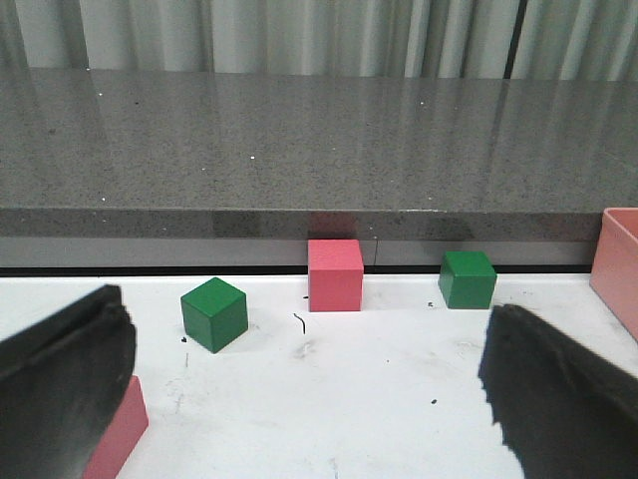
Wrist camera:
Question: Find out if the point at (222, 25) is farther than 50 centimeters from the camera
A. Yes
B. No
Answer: A

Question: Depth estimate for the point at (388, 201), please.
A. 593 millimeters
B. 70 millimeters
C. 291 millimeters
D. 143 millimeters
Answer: A

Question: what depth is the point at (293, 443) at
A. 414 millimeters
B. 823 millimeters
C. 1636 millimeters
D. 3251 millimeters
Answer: A

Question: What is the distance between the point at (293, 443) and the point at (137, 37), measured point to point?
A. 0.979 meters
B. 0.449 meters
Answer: A

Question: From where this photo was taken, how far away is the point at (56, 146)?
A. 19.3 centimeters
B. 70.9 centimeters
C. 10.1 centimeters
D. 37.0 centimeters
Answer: B

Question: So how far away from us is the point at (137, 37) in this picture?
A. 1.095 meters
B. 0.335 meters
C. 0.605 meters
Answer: A

